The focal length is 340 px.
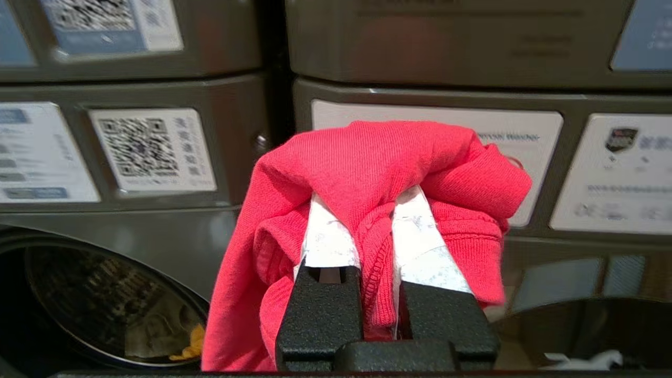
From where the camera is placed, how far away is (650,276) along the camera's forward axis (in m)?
0.314

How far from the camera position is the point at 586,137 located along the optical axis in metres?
0.249

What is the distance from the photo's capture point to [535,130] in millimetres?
251

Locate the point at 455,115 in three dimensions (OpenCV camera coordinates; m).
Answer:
(0.087, -0.055, 0.252)

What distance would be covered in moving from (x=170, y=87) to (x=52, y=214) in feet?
0.679

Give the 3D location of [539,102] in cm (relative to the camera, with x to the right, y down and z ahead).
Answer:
(14.3, -6.3, 24.0)

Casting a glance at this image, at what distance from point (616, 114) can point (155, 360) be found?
0.924 meters

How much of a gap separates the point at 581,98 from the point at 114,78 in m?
0.353

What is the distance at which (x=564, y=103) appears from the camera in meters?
0.239

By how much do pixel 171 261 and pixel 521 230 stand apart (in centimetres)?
35.9

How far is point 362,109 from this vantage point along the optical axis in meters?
0.260

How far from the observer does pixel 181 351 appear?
76.2 centimetres

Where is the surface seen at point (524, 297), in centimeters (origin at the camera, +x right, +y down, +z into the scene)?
(18.7, 11.0, 34.0)

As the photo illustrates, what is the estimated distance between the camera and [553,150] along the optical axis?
0.258 meters

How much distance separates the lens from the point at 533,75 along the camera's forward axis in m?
0.234

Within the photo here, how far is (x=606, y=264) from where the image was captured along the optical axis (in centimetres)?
31.1
